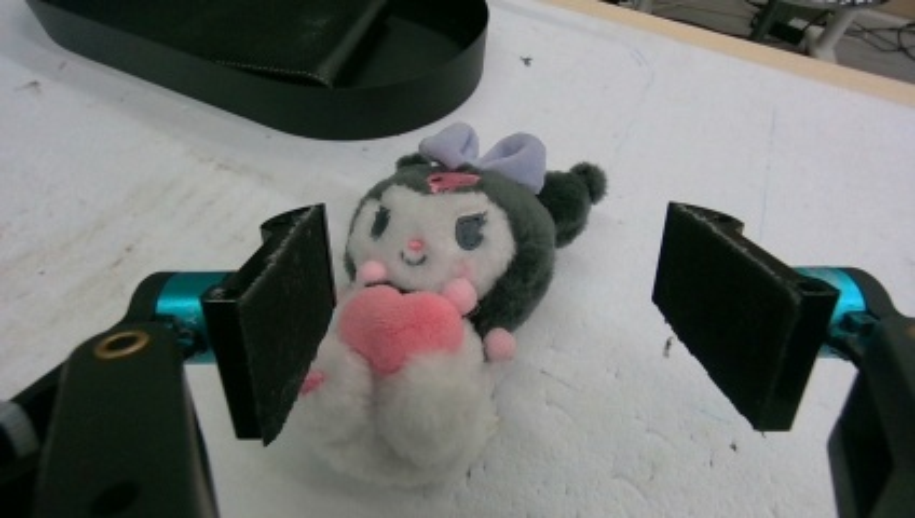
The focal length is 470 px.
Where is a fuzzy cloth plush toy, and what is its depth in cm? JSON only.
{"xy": [432, 314], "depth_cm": 11.8}
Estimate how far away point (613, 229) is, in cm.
20.6
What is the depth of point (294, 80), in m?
0.239
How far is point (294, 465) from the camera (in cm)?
14.2
